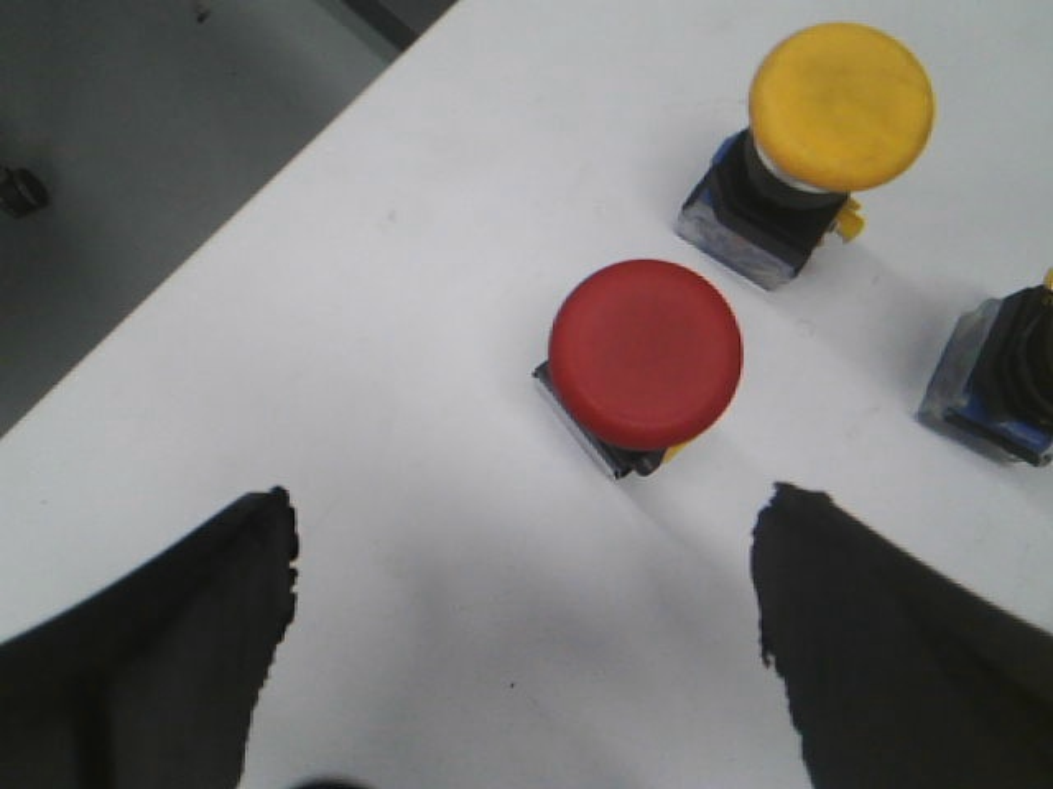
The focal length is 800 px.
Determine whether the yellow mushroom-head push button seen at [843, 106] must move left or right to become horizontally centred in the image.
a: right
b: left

b

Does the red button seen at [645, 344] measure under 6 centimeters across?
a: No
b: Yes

b

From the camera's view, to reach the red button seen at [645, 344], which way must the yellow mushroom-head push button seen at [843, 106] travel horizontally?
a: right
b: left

b

